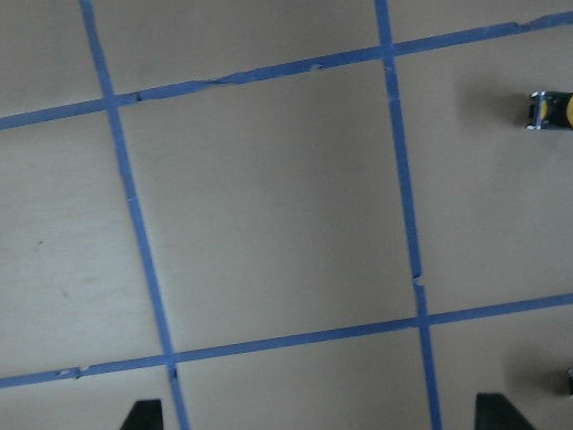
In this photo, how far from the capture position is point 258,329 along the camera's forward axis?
1.547 feet

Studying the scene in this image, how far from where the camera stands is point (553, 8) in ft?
1.366

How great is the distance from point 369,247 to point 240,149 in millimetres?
142

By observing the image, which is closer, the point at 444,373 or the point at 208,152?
the point at 208,152

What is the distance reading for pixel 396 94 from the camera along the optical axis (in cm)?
43.0

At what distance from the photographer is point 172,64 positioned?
42.8 centimetres

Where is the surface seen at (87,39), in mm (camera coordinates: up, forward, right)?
(147, 426, -166)

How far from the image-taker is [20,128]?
1.444 ft

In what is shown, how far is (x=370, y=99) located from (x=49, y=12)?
0.277 metres

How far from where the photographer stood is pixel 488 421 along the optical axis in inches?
5.34

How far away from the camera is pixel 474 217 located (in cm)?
44.9

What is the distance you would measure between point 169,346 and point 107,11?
0.980ft

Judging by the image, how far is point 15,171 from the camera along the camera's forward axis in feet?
1.468

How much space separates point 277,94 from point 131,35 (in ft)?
0.426

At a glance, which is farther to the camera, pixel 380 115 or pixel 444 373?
pixel 444 373

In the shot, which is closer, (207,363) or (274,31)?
(274,31)

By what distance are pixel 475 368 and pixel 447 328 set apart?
0.049 m

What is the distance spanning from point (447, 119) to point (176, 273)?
27.2 cm

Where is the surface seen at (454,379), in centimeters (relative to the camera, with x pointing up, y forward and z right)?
(-15.4, 47.8, 15.7)

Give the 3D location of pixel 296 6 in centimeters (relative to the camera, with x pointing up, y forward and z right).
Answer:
(17.0, 41.9, 0.8)

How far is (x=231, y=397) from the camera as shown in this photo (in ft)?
1.591
